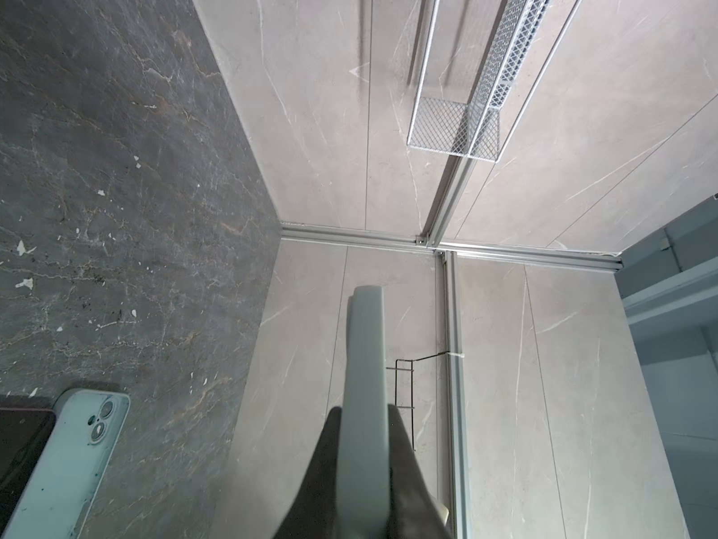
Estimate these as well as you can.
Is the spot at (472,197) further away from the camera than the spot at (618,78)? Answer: Yep
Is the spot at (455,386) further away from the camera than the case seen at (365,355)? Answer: Yep
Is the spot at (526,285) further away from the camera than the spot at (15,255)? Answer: Yep
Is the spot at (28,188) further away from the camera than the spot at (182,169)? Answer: Nope
